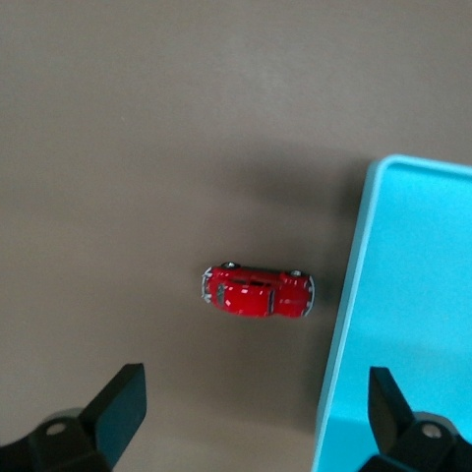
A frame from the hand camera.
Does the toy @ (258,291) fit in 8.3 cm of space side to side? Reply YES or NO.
YES
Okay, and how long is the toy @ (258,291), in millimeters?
114 mm
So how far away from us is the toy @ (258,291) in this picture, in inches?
14.4 in
